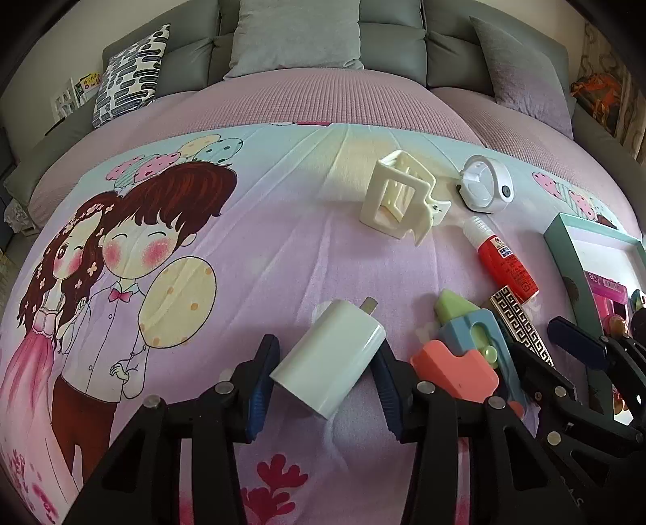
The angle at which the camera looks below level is 55°.
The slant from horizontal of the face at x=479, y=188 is 15°.
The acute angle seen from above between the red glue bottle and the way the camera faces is 24°.
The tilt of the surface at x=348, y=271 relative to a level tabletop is 0°.
